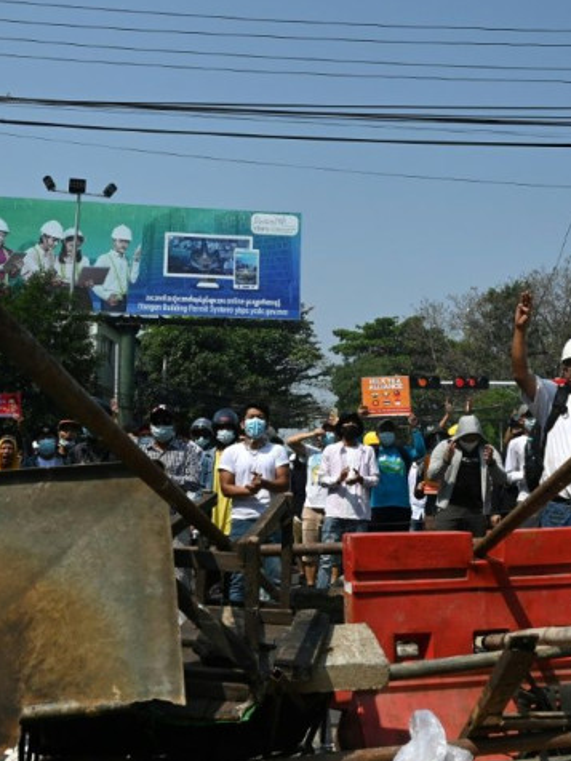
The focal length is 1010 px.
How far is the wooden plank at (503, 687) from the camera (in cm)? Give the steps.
Endpoints: (526, 635), (474, 740)
Real size ≈ 37.2 cm
Size in the image = √((526 - 474)² + (740 - 635)²) = 117 px
Distance from the camera = focal length × real size / size in the image = 1010 × 37.2 / 117 = 321.1 cm
